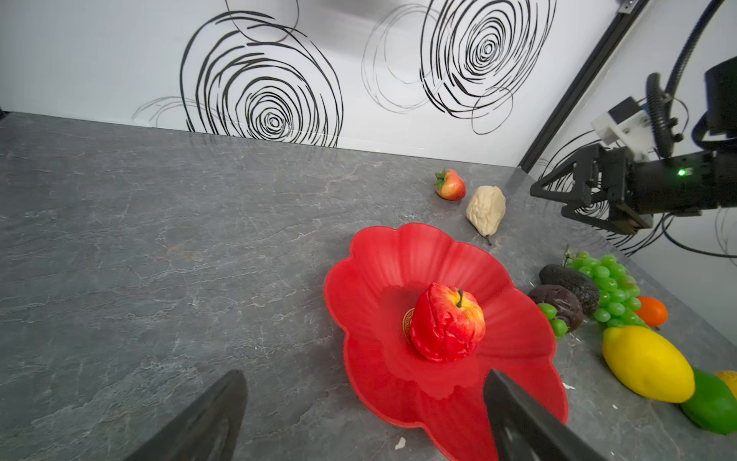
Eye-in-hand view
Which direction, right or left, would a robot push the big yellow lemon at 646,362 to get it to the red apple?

left

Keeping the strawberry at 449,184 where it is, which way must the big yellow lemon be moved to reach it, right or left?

left

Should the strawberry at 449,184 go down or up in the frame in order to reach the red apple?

down

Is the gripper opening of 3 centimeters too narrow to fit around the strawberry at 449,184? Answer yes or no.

Yes

